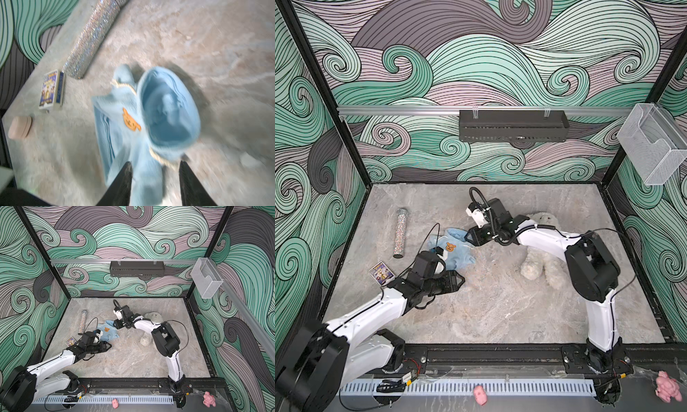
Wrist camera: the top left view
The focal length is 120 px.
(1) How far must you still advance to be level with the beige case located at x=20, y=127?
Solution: 18.4 cm.
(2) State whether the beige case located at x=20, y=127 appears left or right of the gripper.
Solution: Left.
